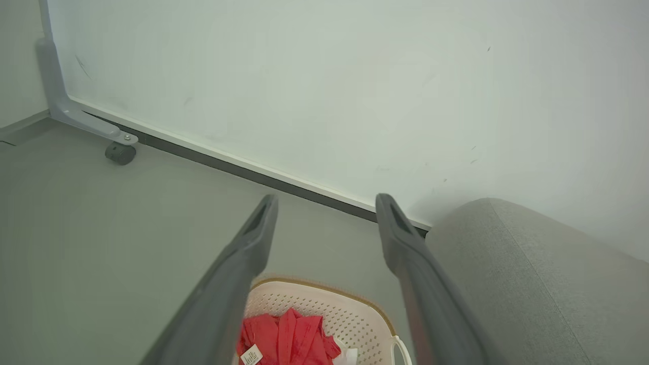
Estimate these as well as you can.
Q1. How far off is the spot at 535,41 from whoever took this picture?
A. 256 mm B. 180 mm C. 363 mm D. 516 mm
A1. D.

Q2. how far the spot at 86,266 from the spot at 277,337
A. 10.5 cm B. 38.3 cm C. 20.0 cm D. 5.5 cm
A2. B.

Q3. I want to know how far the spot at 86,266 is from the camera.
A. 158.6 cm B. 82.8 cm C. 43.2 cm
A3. C.

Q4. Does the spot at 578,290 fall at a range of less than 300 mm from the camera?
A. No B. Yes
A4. A.

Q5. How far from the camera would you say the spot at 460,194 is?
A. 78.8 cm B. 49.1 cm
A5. A.

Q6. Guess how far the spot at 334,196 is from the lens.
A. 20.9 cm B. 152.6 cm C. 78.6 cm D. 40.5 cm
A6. C.

